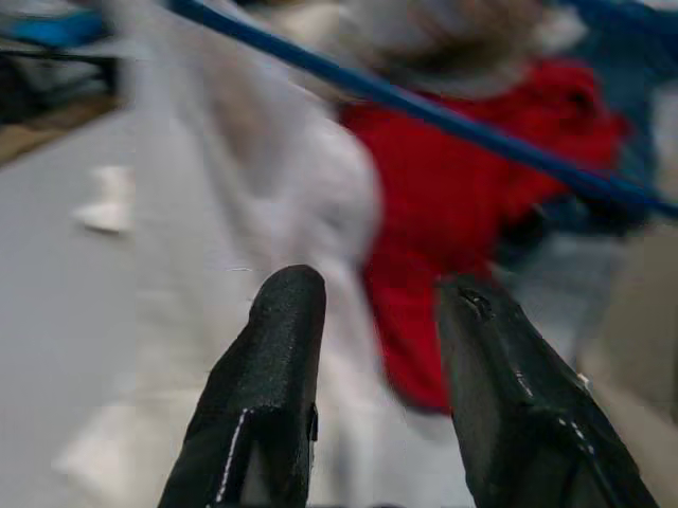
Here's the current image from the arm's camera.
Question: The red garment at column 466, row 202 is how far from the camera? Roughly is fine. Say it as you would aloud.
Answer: Twenty-four centimetres

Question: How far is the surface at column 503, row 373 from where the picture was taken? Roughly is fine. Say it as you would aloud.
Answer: Six centimetres

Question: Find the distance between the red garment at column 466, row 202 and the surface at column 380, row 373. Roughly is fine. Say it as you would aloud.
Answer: Eleven centimetres

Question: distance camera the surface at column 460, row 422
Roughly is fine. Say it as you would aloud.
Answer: Eight centimetres

